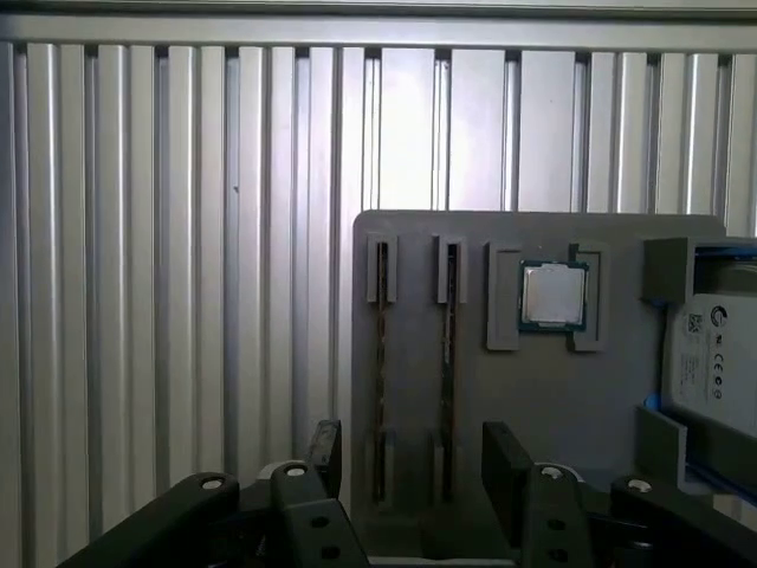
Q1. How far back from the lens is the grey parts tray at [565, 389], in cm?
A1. 25.8

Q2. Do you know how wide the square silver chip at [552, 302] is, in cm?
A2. 3.3

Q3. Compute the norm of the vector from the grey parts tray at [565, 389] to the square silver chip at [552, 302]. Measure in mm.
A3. 52

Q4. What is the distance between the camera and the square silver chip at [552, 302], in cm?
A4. 24.5

